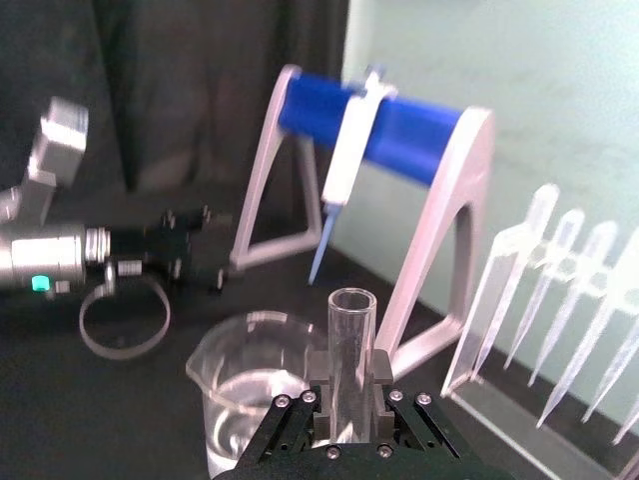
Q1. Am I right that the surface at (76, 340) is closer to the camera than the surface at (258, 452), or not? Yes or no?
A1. No

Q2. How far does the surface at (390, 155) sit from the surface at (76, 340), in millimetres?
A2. Approx. 393 millimeters

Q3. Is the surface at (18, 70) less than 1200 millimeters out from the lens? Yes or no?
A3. Yes

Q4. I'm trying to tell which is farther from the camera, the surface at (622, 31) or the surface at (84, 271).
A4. The surface at (622, 31)

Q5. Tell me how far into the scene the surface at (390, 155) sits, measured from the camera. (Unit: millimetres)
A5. Approx. 391 millimeters

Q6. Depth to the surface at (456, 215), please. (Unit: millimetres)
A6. Approx. 393 millimeters

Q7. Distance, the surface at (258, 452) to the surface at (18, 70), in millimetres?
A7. Approx. 747 millimeters

